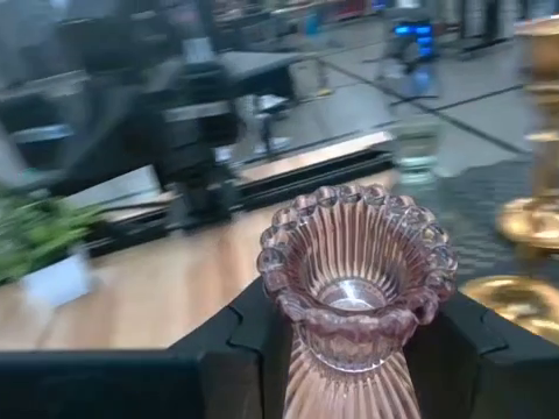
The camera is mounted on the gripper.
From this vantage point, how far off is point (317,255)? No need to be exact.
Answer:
~9 cm.
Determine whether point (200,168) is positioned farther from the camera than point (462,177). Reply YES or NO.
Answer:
YES.
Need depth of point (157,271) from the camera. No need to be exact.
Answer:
~57 cm.
